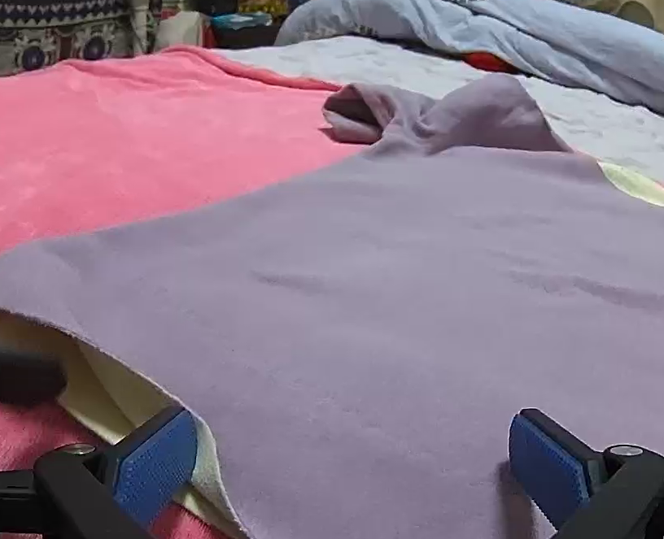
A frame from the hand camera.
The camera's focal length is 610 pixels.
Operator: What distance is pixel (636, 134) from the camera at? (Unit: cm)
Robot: 76.2cm
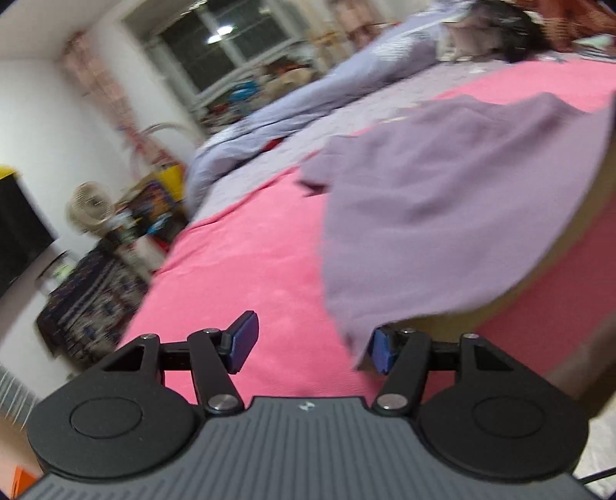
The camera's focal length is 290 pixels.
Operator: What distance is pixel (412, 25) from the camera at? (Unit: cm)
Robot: 103.1cm
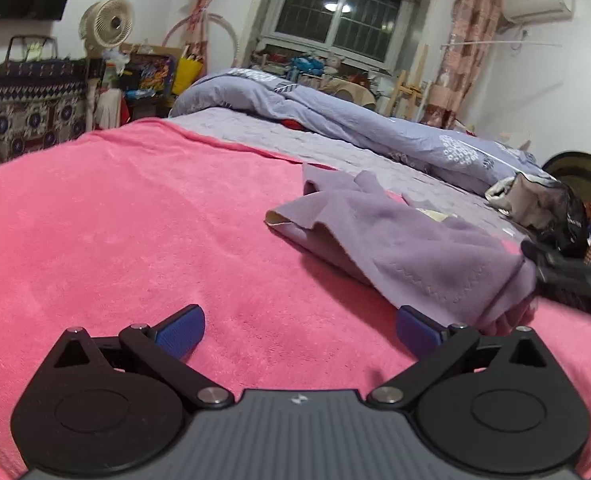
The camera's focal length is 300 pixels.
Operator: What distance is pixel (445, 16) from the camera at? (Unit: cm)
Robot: 179.8cm
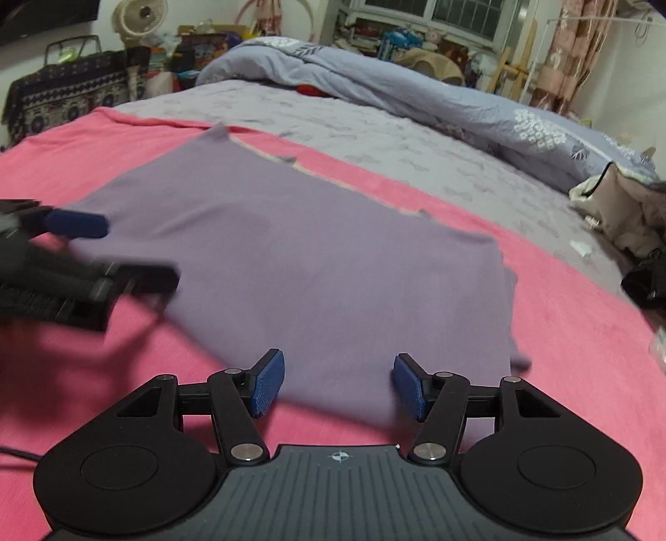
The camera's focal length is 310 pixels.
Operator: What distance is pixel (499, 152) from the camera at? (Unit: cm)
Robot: 76.7cm
